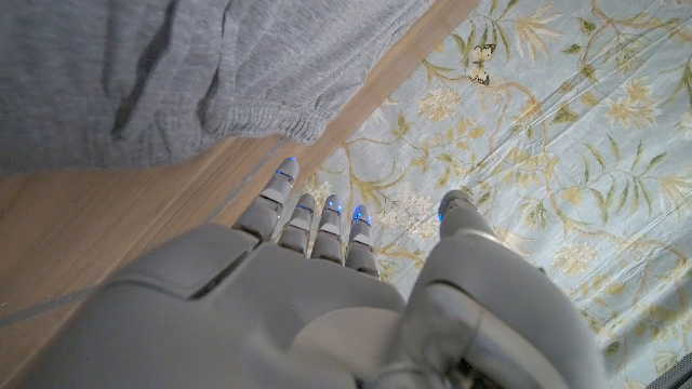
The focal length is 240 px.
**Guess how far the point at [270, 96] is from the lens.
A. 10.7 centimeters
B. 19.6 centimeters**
B.

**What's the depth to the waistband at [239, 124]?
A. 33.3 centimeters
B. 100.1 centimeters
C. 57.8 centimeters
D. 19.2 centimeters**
D.

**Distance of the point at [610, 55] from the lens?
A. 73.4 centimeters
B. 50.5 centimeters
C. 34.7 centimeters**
B.

